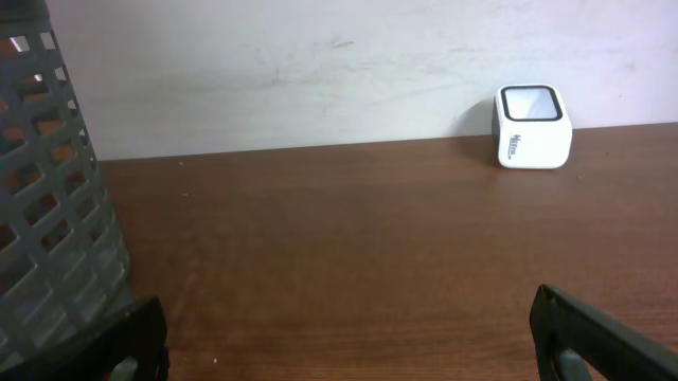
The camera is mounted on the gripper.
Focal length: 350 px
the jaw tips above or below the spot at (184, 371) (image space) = above
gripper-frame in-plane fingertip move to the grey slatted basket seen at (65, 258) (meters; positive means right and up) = (-0.19, -0.08)
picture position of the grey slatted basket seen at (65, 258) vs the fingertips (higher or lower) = higher
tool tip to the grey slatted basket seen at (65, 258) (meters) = 0.24
